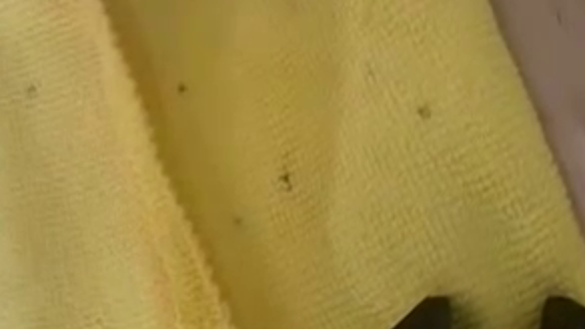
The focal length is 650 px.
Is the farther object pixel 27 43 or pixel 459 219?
pixel 27 43

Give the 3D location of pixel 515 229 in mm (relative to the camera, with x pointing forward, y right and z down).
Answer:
(103, 37, 11)

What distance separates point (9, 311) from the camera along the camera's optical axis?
152mm

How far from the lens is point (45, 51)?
0.15m

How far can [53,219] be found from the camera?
148mm

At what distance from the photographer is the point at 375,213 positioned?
0.11 meters

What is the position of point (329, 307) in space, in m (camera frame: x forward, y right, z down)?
(0.116, 0.007, 0.026)

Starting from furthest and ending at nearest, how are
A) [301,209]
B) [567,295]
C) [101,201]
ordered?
[101,201] > [301,209] > [567,295]

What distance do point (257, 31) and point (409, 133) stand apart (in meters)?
0.04

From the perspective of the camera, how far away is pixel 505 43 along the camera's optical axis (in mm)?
113

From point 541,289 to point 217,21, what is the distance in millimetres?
80

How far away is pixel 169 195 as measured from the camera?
132 millimetres

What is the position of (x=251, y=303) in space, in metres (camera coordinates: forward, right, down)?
(0.123, -0.007, 0.026)

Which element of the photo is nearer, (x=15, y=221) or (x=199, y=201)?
(x=199, y=201)

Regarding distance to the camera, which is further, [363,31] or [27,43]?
[27,43]

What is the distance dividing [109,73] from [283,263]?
5.4 cm

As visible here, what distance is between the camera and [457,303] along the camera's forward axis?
106 millimetres

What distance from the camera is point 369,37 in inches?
4.61

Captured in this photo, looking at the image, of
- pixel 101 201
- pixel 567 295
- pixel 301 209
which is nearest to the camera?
pixel 567 295

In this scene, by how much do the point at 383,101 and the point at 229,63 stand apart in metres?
0.03

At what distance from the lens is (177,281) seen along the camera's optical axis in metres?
0.13

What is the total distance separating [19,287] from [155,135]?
0.05m

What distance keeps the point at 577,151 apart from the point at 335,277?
4.8cm
